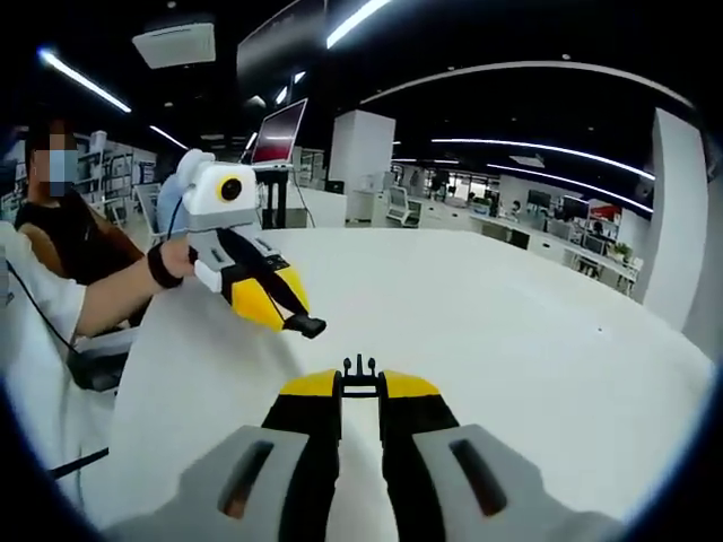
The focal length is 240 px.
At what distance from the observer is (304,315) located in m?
0.176

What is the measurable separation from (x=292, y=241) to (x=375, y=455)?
0.483 m

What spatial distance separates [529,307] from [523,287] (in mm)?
104

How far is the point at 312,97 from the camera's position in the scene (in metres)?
3.734

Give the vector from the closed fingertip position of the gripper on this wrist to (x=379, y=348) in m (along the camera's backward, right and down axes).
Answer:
(-0.085, 0.006, 0.018)

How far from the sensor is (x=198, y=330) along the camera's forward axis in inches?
7.57

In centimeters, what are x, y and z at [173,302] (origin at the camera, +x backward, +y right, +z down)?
(-22.5, -23.0, 4.0)

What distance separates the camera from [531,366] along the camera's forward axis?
0.611ft

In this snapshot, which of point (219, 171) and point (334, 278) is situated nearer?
point (219, 171)

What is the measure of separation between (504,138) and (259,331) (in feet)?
16.392

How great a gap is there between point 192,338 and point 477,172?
535.8 centimetres

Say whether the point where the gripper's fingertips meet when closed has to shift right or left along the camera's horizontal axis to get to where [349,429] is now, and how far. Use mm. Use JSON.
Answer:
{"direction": "left", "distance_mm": 18}

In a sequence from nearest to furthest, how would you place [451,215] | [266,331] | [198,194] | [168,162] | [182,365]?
1. [182,365]
2. [198,194]
3. [266,331]
4. [451,215]
5. [168,162]

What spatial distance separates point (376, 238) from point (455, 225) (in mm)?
2201

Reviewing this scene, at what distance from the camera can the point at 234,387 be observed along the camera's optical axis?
0.142 metres

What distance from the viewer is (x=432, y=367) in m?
0.192

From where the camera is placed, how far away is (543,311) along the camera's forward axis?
30.9cm

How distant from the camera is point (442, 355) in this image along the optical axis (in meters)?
0.207

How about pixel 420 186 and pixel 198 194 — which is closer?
pixel 198 194

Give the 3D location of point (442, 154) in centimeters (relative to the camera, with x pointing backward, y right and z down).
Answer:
(-455.1, 177.3, -251.7)

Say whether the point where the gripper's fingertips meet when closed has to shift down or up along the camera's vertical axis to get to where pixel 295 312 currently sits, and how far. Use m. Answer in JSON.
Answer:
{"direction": "up", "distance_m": 0.021}

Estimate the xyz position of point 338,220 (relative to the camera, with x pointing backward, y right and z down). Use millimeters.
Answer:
(-2182, -208, -455)

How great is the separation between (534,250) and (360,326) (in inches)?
81.10

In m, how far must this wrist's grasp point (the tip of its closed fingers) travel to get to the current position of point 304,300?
0.086

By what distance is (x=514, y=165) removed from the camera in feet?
12.820

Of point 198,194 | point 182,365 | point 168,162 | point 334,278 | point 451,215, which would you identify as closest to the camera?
point 182,365

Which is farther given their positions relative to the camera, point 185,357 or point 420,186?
point 420,186
